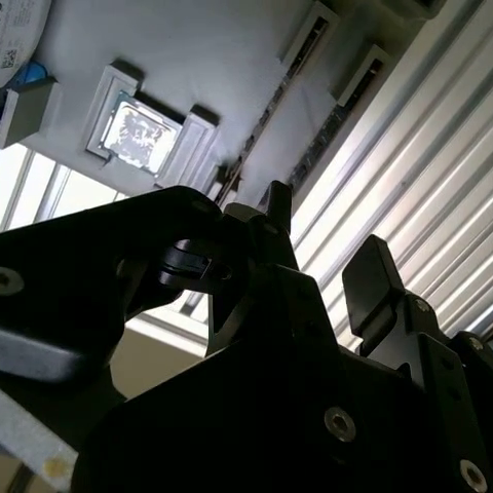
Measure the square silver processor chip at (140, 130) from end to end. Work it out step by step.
Real size ~ 3.5 cm
Edges: (125, 162), (152, 109)
Size in the image = sqrt((152 - 125)**2 + (162 - 109)**2) = 59 px
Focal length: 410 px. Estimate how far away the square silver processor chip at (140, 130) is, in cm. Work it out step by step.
Depth = focal length * real size / size in the image = 410 * 3.5 / 59 = 24.3 cm
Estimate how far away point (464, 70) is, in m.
0.244
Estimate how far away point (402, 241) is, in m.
0.304
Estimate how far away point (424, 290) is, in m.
0.329
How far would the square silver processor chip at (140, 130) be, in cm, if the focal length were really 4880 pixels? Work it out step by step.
Depth = focal length * real size / size in the image = 4880 * 3.5 / 59 = 289.5 cm
